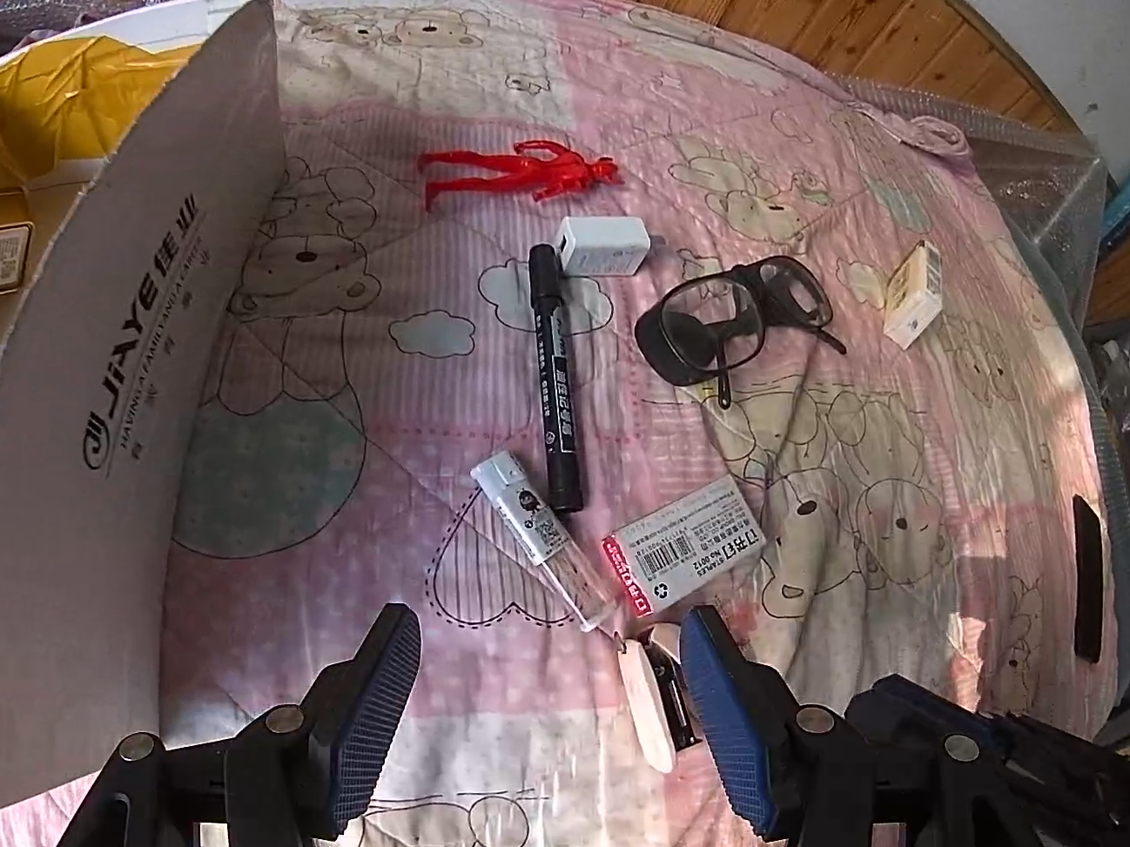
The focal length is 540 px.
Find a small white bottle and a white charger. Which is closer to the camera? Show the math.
Small white bottle: pixel (556, 559), depth ≈ 22.1 cm
White charger: pixel (595, 245), depth ≈ 24.7 cm
Depths: 22.1 < 24.7
Closer to the camera: small white bottle
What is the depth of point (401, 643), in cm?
10.9
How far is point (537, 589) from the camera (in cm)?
21.7
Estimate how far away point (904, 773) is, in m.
0.063
